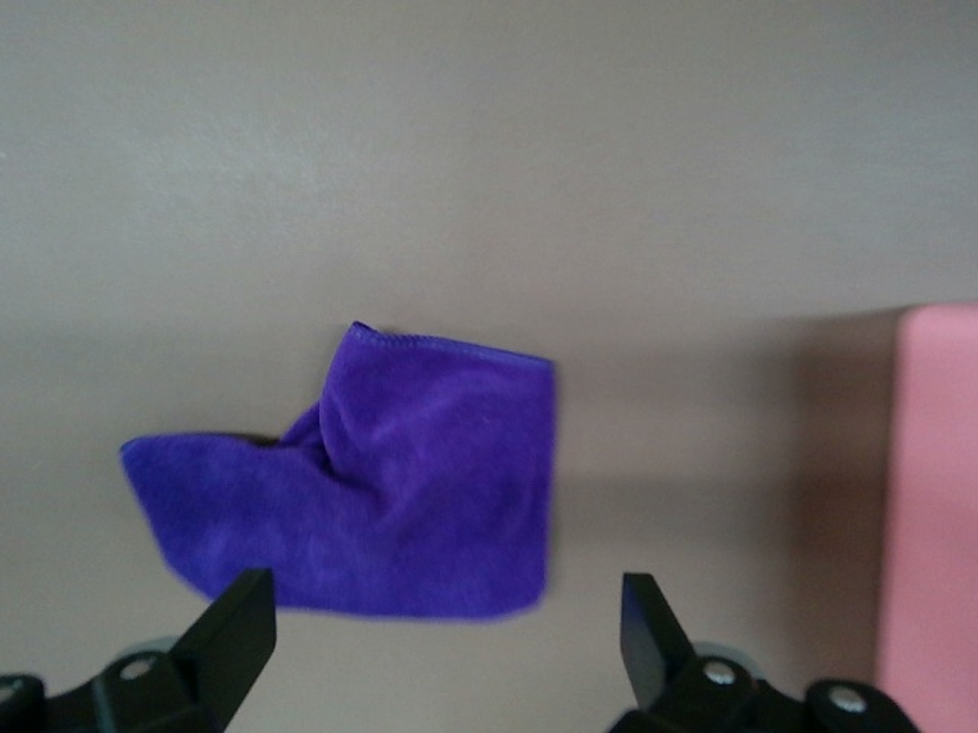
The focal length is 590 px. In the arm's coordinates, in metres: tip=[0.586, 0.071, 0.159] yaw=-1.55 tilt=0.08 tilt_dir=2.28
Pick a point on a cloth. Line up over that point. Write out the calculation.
Cloth: pixel (399, 503)
Spot straight below the gripper: (486, 438)
Gap right in the image ~ -0.045 m
Gap up in the image ~ -0.032 m
Image right, in the arm's axes = (cos(yaw), sin(yaw)) = (cos(-1.55), sin(-1.55)) = (0.021, -1.000)
Image up, in the arm's axes = (-sin(yaw), cos(yaw)) = (1.000, 0.021)
Move = gap right * image right + gap up * image up = -0.045 * (0.021, -1.000) + (-0.032) * (1.000, 0.021) = (-0.033, 0.044) m
Goal = tip + move = (0.586, 0.071) + (-0.033, 0.044) = (0.553, 0.115) m
Distance to move = sqrt((-0.033)**2 + 0.044**2) = 0.055 m
Lined up already (within 0.02 m)? 0.055 >= 0.02, so no
